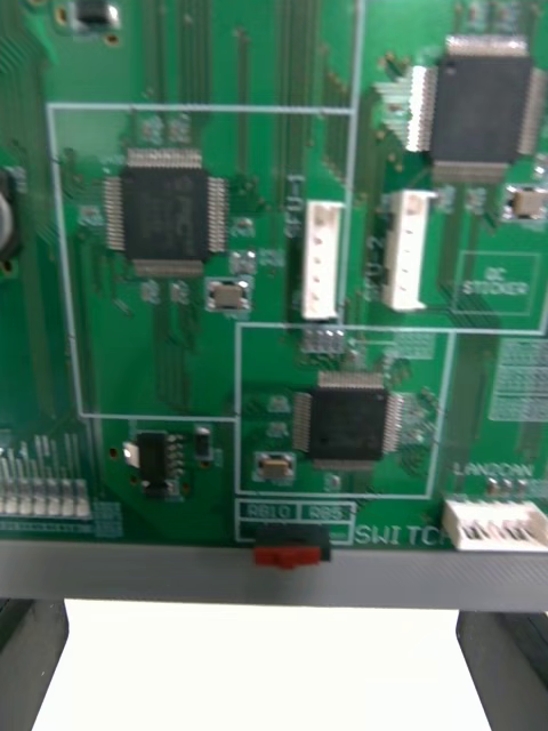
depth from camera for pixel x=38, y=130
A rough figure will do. 5 cm.
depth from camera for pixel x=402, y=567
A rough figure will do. 6 cm.
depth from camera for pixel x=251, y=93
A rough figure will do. 5 cm.
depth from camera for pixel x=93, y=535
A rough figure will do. 6 cm.
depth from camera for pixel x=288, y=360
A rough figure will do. 6 cm.
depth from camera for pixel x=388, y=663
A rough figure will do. 25 cm.
